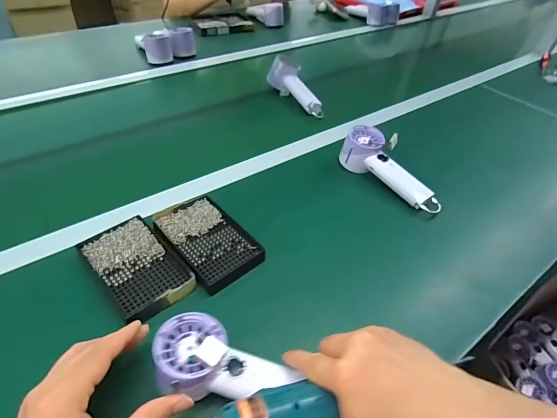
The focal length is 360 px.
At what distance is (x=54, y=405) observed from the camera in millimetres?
249

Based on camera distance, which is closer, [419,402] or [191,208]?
[419,402]

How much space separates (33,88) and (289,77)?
72.3 centimetres

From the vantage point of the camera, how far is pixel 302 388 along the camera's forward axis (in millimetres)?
293

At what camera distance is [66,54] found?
1065 millimetres

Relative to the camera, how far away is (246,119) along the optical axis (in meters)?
0.830

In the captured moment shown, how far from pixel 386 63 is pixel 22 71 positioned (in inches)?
57.23

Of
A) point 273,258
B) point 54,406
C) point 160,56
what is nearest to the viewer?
point 54,406

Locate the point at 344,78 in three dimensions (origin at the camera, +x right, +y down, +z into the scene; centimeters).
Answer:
(33.6, -67.0, 184.6)

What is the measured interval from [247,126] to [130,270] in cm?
48.3

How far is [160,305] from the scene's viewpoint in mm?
407

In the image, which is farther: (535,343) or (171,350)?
(535,343)

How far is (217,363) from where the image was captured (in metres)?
0.319

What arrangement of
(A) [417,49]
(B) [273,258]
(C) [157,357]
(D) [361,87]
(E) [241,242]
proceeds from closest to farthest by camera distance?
(C) [157,357] < (E) [241,242] < (B) [273,258] < (A) [417,49] < (D) [361,87]

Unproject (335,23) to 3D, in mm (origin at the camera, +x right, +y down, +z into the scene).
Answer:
(221, -712, 1384)

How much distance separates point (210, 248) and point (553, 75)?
45.76 inches

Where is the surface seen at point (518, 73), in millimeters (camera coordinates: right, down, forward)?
(725, -410, 1093)

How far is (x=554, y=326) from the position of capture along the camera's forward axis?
1.043 metres

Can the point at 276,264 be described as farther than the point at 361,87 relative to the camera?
No

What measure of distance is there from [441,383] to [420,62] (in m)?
1.666

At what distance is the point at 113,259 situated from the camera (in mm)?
443

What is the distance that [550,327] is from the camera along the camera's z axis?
1.038 metres

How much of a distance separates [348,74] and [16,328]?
5.648ft
